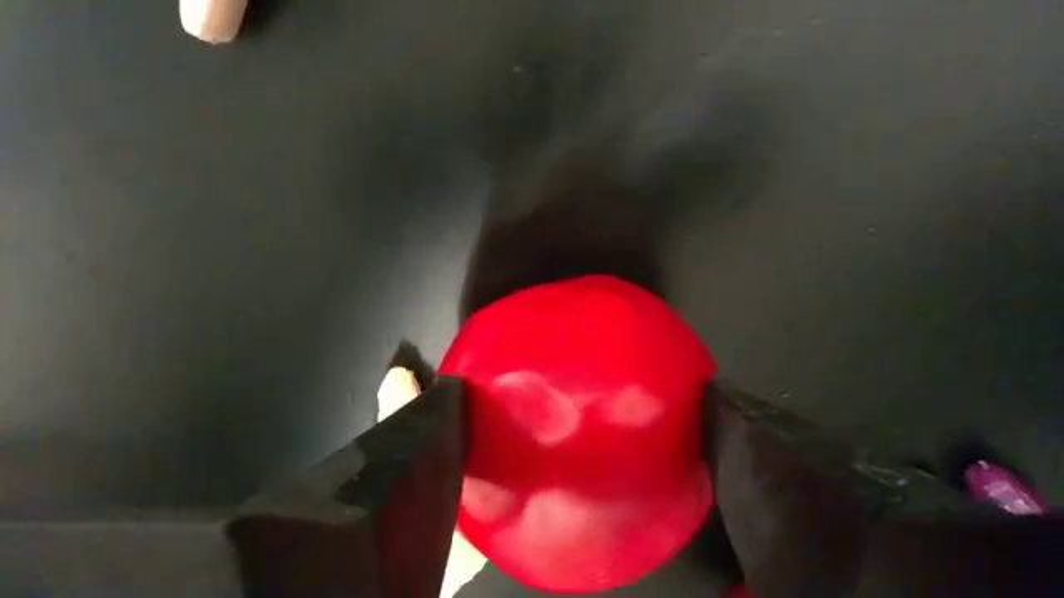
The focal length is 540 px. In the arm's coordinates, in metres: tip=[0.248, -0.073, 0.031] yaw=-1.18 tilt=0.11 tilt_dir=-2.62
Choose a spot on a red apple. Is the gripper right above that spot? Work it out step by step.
Red apple: at (577, 431)
Going straight down, the gripper lands at: (586, 398)
Gap right in the picture ≈ -0.002 m
Gap up in the picture ≈ 0.000 m
Picture right, in the arm's axes = (cos(yaw), sin(yaw)) = (cos(-1.18), sin(-1.18)) = (0.381, -0.925)
Picture up, in the arm's axes = (-sin(yaw), cos(yaw)) = (0.925, 0.381)
Move = gap right · picture right + gap up · picture up = -0.002 · (0.381, -0.925) + 0.000 · (0.925, 0.381) = (-0.001, 0.002) m
New position = tip + move = (0.248, -0.073) + (-0.001, 0.002) = (0.247, -0.071) m
Distance to move = √((-0.001)² + 0.002²) = 0.002 m
Lined up (within 0.02 m)? 0.002 < 0.02, so yes
